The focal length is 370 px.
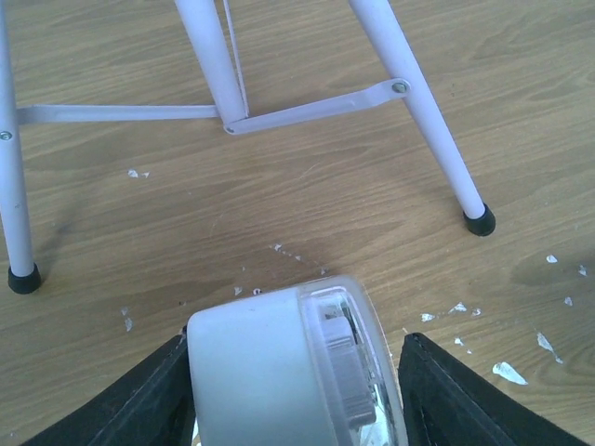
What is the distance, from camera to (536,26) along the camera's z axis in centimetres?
34.1

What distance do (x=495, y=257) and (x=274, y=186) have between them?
0.584ft

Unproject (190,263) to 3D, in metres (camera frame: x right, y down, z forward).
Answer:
(-0.082, 0.028, 0.282)

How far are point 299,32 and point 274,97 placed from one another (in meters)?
0.079

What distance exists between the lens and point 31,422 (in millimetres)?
250

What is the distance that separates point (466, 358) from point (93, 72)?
0.407 meters

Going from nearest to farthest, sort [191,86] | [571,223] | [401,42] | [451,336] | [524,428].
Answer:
[524,428]
[401,42]
[451,336]
[571,223]
[191,86]

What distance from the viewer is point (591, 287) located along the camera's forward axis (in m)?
0.261

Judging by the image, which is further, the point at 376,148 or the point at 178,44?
the point at 178,44

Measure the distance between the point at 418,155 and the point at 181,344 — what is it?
26.6cm

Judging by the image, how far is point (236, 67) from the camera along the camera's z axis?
1.119 ft

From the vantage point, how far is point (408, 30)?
0.347 meters

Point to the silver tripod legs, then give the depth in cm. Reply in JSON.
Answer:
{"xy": [423, 111], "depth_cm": 18.3}

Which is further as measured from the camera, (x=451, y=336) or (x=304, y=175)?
(x=304, y=175)

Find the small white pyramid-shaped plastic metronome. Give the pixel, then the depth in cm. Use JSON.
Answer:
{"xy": [279, 371], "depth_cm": 8.1}

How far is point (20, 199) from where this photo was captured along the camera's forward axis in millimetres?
205

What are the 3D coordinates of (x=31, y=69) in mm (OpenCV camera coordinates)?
(-259, -154, 353)

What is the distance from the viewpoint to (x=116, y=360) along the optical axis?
0.855 feet

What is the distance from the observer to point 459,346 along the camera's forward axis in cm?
25.3
